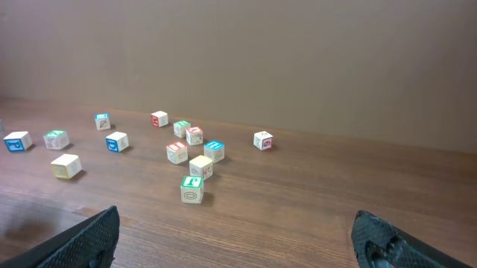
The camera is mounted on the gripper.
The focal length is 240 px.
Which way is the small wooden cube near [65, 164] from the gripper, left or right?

Left

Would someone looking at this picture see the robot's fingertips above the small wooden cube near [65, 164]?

No

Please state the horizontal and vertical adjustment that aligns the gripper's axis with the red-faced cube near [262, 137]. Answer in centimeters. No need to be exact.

Right 5 cm, then down 15 cm

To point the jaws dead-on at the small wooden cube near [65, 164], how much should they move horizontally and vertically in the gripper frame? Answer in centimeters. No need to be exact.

Left 29 cm, then down 14 cm

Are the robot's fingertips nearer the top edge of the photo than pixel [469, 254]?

Yes

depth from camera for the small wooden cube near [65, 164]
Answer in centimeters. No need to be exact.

Around 40 cm

